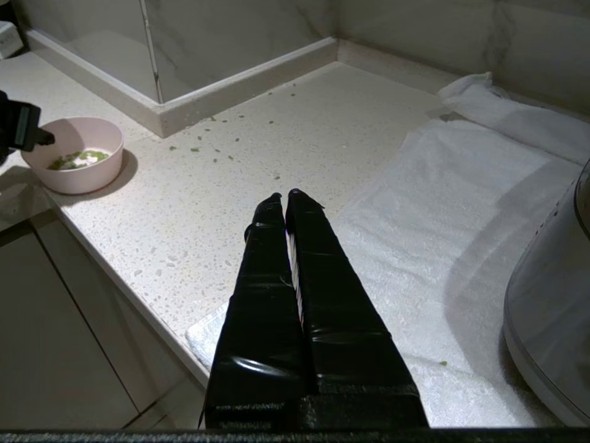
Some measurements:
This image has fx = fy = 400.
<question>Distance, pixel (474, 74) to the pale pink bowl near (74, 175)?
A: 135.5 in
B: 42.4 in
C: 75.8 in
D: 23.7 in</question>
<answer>D: 23.7 in</answer>
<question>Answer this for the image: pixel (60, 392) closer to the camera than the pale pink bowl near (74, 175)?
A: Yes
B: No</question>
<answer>B: No</answer>
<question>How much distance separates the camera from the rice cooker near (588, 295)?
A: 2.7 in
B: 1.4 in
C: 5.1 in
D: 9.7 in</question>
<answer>D: 9.7 in</answer>
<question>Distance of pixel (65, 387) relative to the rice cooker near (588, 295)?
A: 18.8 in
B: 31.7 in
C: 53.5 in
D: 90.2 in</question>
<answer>B: 31.7 in</answer>
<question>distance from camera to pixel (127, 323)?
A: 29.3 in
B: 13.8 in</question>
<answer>A: 29.3 in</answer>
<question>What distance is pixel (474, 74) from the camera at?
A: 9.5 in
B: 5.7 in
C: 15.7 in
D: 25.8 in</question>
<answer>D: 25.8 in</answer>
